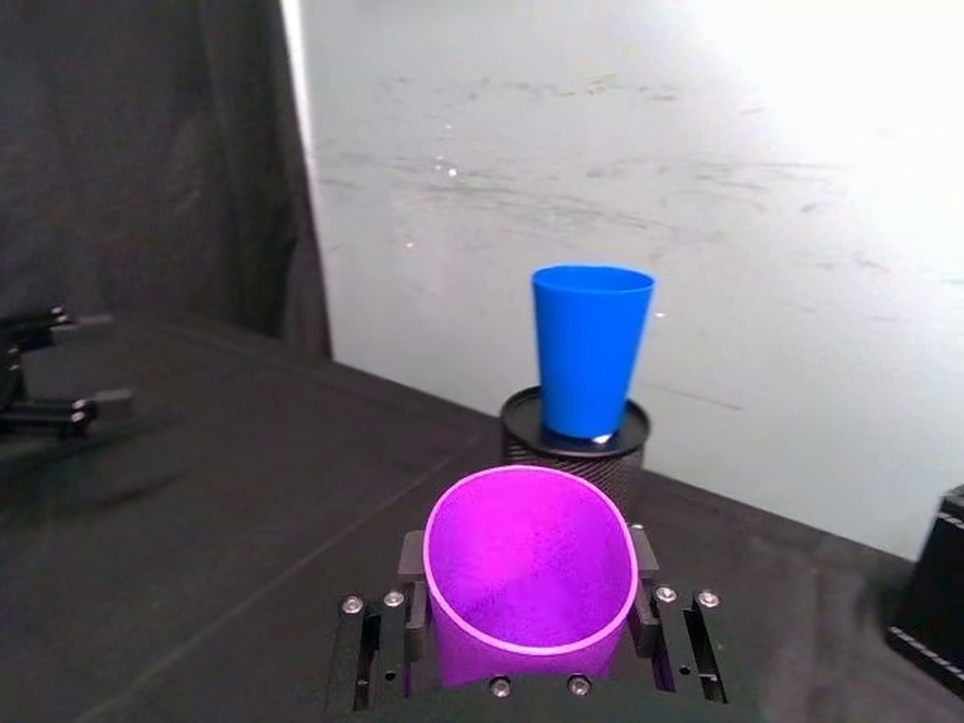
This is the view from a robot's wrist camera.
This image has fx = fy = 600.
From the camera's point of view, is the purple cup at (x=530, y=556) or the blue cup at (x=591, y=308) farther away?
blue cup
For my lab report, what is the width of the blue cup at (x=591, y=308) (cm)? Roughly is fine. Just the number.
5
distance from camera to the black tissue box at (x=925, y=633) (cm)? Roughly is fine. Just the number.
30
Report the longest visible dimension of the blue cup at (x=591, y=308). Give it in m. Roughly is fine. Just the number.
0.09
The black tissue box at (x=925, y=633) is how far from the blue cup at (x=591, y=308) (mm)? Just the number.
237
